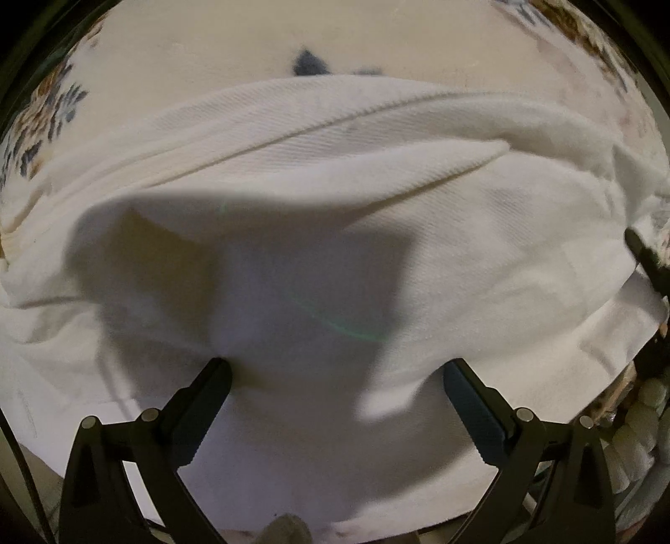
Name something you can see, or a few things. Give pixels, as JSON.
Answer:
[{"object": "floral blanket", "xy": [377, 46]}]

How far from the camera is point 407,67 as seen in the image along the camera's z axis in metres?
0.081

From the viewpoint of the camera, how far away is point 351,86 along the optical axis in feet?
0.238

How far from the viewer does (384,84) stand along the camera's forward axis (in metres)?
0.072

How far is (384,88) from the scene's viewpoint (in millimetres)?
71

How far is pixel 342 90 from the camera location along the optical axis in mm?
73

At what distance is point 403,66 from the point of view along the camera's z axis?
0.081 meters

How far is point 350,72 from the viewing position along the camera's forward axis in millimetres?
79

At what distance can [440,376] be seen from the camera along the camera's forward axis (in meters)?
0.110
